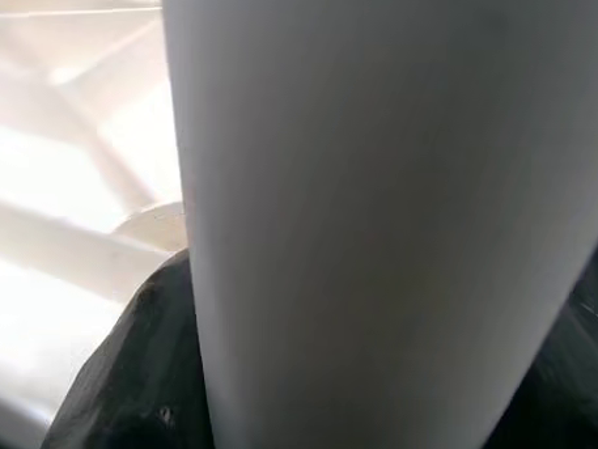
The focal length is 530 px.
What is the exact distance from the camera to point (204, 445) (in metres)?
0.062

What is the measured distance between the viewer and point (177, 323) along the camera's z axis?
63 mm

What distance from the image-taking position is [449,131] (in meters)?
0.049

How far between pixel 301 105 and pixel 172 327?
1.20 inches

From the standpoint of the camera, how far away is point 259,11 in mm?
48

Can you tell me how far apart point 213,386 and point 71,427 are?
0.62 inches

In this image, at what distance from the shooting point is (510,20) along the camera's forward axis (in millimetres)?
45

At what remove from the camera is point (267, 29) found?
0.158 feet

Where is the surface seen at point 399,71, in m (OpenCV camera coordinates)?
(0.009, -0.014, 0.047)

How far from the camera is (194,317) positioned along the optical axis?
0.064 meters

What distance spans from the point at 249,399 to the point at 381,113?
3.4 centimetres

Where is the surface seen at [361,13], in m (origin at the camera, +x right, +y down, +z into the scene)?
(0.005, -0.018, 0.045)

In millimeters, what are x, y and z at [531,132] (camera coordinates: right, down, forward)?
(22, -9, 50)

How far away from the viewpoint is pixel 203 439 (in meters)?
0.062

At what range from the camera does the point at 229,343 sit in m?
0.058

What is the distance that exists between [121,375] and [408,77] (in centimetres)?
4.3

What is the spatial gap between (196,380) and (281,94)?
0.110ft

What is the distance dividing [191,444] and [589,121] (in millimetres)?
53
